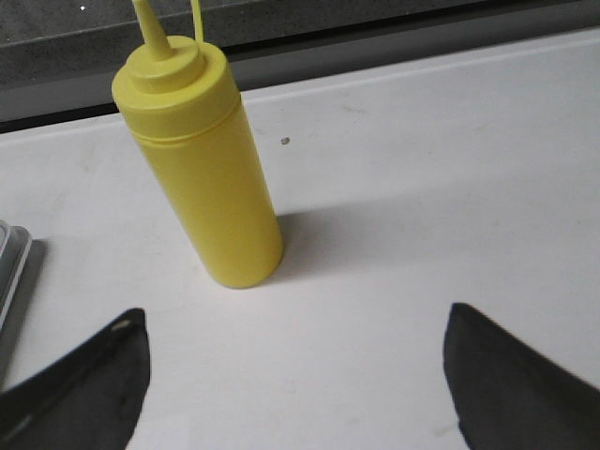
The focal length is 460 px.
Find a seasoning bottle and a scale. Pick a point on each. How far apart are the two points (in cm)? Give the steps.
Seasoning bottle: at (202, 164), depth ≈ 23.3 cm
Scale: at (10, 263), depth ≈ 36.0 cm
Gap in the image plane ≈ 18.7 cm
Depth gap = 36.0 − 23.3 = 12.7 cm
Straight-line distance = √(gap in the image plane² + depth gap²) = √(18.7² + 12.7²) = 22.6 cm
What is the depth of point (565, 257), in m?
0.31
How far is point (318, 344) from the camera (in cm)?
29.7
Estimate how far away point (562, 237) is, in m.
0.32
